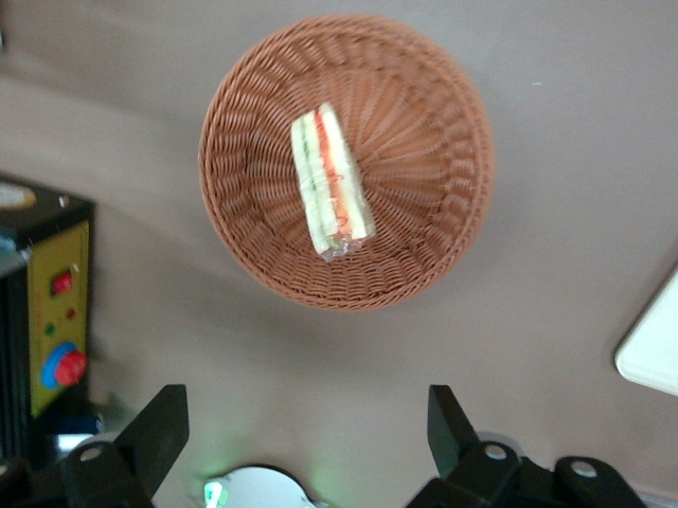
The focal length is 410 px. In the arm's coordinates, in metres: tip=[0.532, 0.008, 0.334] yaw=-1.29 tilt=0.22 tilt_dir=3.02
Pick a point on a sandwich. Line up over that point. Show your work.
Sandwich: pixel (331, 183)
Spot straight below the gripper: (346, 235)
Offset right in the image ≈ -0.017 m
Offset up in the image ≈ 0.038 m
Image right, in the arm's axes = (cos(yaw), sin(yaw)) = (cos(-1.29), sin(-1.29)) = (0.277, -0.961)
Image up, in the arm's axes = (-sin(yaw), cos(yaw)) = (0.961, 0.277)
Move = offset right · image right + offset up · image up = -0.017 · (0.277, -0.961) + 0.038 · (0.961, 0.277) = (0.032, 0.027) m
New position = tip + move = (0.532, 0.008) + (0.032, 0.027) = (0.564, 0.035) m
Length of the move = √(0.032² + 0.027²) = 0.042 m
Already lined up (within 0.02 m)? 0.042 ≥ 0.02, so no
